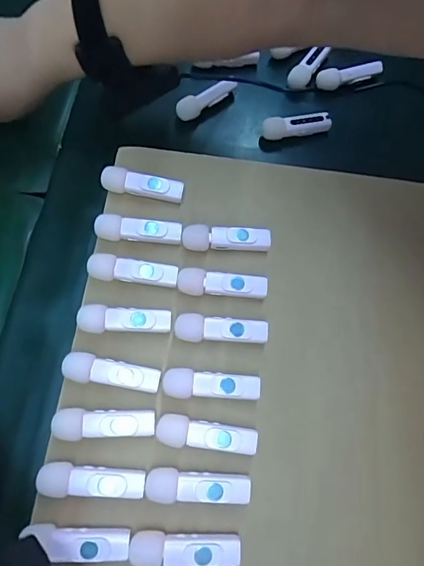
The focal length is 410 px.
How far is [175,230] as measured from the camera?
0.314 m

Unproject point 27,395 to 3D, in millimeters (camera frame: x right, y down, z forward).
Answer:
(-130, 79, 292)

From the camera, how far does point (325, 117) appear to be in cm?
37.9

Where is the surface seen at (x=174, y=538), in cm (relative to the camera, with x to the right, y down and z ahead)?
(-2.2, 15.3, 24.8)

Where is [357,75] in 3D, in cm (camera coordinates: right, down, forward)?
(14.0, -19.9, 39.7)

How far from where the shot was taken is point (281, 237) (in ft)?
1.133

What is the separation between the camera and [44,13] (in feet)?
0.928

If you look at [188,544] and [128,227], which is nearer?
[188,544]

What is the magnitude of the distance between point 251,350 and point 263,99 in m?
0.249

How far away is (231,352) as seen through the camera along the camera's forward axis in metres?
0.294

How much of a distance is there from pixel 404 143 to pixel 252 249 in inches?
7.75

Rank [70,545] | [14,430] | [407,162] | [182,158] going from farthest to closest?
[407,162], [182,158], [14,430], [70,545]

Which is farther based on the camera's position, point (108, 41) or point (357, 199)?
point (357, 199)

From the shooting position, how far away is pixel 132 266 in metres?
0.299

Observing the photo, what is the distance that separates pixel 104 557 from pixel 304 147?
36.4 centimetres

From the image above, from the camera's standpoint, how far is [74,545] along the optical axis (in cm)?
23.9

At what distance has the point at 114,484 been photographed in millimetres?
254

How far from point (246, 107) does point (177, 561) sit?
0.371 metres

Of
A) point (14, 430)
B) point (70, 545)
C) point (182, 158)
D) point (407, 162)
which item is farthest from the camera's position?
point (407, 162)

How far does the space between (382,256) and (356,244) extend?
0.073ft

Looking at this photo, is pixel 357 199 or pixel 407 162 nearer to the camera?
pixel 357 199

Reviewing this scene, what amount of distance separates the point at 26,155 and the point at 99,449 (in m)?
0.285

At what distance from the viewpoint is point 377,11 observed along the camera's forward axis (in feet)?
0.851
